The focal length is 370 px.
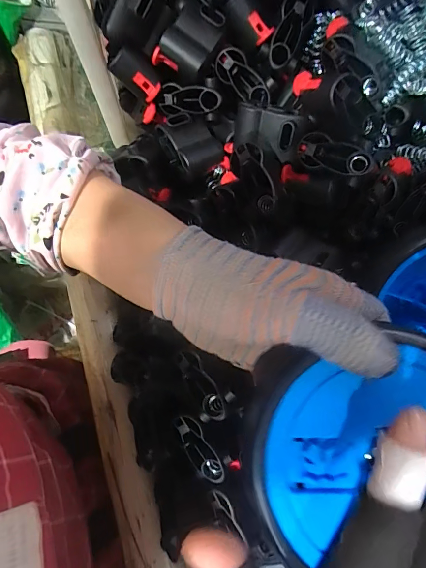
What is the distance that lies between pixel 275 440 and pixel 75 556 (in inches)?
7.91

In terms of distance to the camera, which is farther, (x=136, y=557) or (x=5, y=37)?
(x=5, y=37)

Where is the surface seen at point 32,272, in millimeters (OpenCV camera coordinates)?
(-425, -27, 863)

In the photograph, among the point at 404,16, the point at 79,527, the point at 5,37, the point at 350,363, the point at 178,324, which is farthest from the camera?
the point at 5,37

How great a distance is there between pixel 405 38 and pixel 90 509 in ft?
1.681

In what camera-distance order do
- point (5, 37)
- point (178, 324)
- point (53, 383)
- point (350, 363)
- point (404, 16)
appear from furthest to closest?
point (5, 37), point (53, 383), point (404, 16), point (178, 324), point (350, 363)

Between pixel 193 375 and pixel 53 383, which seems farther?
pixel 53 383

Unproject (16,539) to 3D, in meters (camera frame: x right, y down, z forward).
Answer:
(-0.118, 0.153, 0.220)

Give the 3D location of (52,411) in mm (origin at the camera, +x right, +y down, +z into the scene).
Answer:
(-158, 125, 361)

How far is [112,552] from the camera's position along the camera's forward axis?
0.333 metres

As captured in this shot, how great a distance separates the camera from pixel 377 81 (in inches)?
12.17

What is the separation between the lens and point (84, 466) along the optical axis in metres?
0.349

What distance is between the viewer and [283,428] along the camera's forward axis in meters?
0.179

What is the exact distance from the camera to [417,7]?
0.322m

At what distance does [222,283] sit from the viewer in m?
0.174

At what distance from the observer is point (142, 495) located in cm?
30.8

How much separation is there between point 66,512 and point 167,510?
0.079 meters

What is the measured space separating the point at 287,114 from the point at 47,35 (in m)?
0.409

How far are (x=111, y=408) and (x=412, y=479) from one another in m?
0.265

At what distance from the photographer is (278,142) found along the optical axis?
12.78 inches

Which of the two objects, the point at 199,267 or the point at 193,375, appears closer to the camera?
the point at 199,267

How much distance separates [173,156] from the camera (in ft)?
1.158

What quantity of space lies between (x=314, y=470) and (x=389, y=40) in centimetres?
35.2
